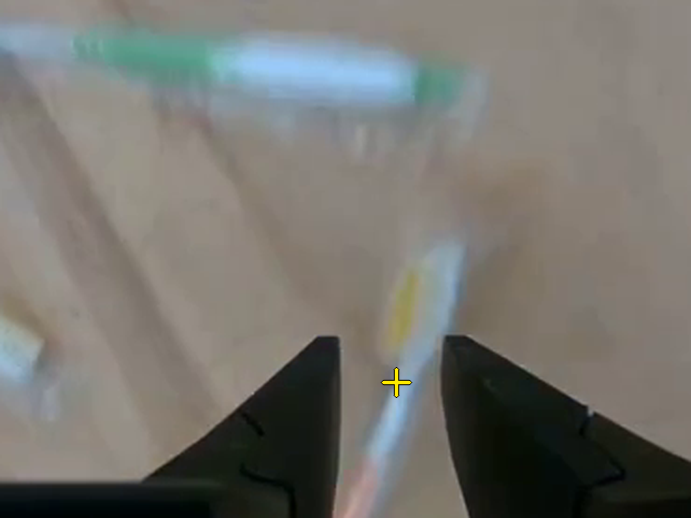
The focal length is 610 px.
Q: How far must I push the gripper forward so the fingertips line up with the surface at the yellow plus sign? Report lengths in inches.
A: 2.3 inches.
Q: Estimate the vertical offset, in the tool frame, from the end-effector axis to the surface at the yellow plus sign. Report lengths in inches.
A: Down: 1.7 inches.
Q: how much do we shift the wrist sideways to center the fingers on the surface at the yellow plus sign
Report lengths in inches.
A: Right: 0.3 inches.
